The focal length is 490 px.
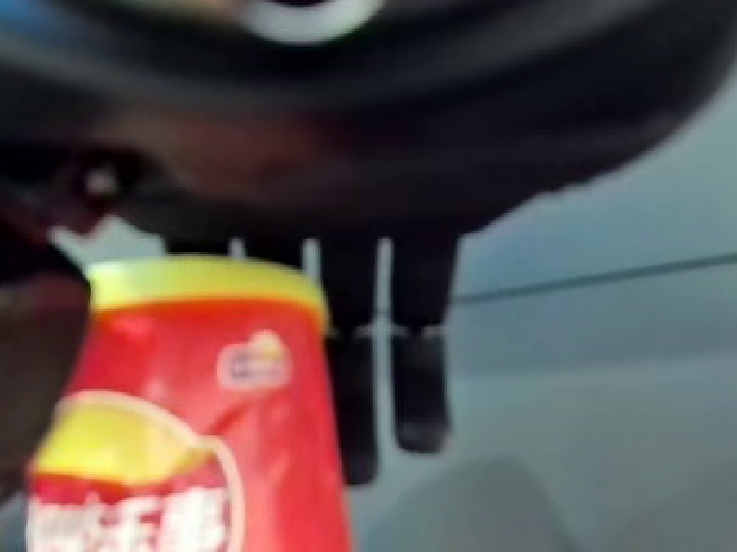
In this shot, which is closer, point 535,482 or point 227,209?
point 227,209

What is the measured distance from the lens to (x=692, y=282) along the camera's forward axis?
0.178m

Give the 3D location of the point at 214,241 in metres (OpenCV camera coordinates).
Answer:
(-0.029, -0.006, 0.093)

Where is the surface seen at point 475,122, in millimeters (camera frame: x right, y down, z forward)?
(11, -15, 53)

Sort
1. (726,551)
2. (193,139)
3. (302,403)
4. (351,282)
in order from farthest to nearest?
(726,551) > (351,282) > (302,403) > (193,139)

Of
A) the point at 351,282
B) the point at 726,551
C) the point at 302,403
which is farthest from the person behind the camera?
the point at 726,551

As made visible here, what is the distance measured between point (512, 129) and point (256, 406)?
0.053 metres

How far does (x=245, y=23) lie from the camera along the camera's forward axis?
44 mm

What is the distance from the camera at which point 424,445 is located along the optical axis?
4.65 inches

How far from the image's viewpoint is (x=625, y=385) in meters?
0.183

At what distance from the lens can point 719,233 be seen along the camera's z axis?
17.6 cm

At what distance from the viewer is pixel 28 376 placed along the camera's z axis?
0.065 metres

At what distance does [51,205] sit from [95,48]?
0.99 inches

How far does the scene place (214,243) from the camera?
95 mm

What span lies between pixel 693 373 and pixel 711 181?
0.066 metres

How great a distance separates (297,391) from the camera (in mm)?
81

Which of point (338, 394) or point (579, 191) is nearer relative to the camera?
point (338, 394)

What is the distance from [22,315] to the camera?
59mm

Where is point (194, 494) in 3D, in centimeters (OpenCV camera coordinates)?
(-2.6, 3.3, 6.9)

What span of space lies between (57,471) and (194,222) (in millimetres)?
44

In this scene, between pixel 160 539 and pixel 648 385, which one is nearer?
pixel 160 539

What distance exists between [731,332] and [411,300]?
12.5 cm
